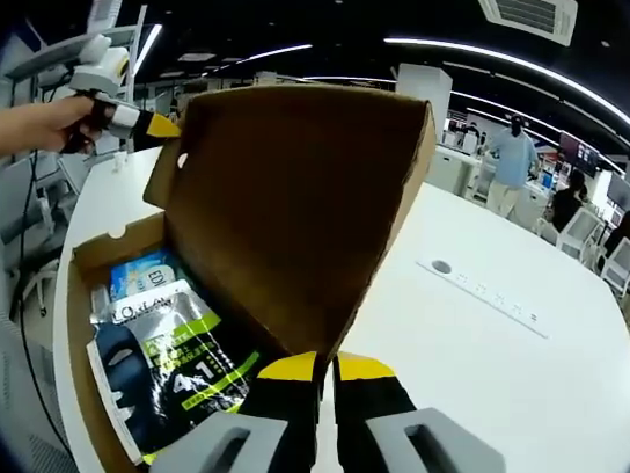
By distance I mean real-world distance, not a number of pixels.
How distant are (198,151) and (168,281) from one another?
0.518 feet

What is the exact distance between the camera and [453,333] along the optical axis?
267 mm

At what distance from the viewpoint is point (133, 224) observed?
0.26 metres

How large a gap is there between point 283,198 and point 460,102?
6692 millimetres

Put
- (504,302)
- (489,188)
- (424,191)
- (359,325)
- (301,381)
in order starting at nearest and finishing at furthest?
(301,381), (359,325), (504,302), (424,191), (489,188)

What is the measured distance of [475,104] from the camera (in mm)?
4431

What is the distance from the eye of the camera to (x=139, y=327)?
16.0 centimetres

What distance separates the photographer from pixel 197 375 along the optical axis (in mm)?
139

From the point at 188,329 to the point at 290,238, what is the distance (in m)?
0.12

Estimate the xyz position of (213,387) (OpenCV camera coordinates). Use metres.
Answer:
(-0.071, 0.102, 0.133)

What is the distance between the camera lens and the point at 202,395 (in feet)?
0.41

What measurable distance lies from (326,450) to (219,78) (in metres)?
7.26

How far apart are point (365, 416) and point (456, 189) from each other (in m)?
3.21

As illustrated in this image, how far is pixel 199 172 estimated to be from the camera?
24.8cm

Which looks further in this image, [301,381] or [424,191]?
[424,191]

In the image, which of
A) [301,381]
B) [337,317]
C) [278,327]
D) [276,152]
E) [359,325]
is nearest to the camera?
[301,381]

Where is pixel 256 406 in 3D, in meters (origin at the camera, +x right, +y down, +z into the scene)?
(-0.019, 0.054, 0.062)

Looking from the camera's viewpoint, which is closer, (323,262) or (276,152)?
(323,262)

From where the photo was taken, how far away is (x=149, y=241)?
286 millimetres

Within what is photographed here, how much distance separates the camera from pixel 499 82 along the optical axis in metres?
3.23

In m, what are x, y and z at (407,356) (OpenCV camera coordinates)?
(0.103, 0.135, 0.238)

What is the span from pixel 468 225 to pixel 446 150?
2.78m
